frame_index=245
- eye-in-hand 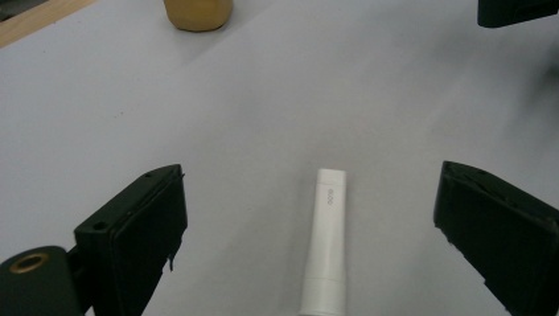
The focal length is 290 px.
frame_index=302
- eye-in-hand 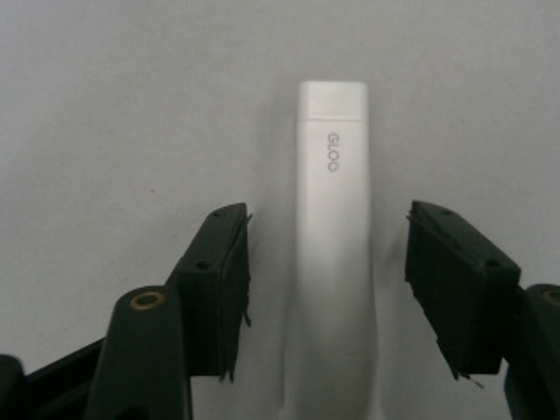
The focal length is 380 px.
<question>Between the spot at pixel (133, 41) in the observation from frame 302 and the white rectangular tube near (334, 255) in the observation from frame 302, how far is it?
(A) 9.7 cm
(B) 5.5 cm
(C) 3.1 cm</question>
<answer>A</answer>
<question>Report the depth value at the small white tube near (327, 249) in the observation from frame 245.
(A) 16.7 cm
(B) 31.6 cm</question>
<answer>A</answer>
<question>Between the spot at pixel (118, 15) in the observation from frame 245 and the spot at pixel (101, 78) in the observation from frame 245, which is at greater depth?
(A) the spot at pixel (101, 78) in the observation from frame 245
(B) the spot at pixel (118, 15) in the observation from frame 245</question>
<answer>B</answer>
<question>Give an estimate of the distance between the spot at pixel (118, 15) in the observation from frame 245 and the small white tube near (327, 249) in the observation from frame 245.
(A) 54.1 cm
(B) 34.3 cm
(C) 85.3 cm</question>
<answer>B</answer>
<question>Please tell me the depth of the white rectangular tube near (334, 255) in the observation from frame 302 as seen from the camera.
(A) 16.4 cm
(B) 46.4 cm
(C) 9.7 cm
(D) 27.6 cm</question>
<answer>C</answer>
